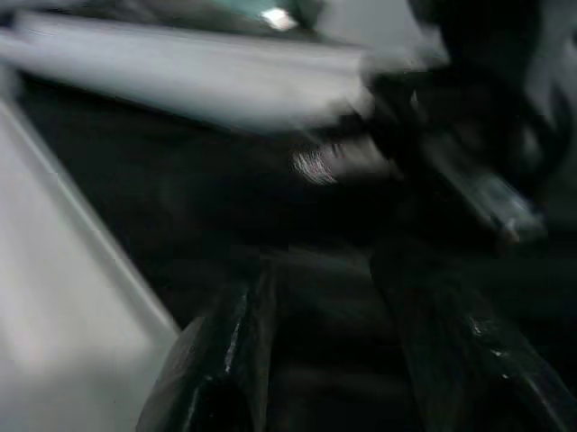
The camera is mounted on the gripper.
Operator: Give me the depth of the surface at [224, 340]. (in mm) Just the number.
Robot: 64
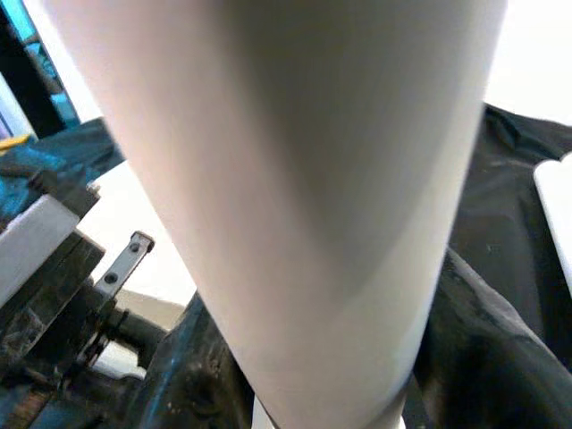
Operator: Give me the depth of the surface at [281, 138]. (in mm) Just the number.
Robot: 42
